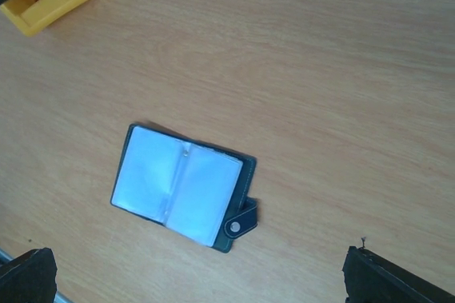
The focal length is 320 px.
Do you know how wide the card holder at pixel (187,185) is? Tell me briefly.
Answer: Close to 10.0 centimetres.
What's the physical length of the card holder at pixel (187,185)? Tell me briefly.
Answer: Roughly 16.3 centimetres.
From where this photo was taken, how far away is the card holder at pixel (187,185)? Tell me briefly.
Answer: Roughly 34.1 centimetres.
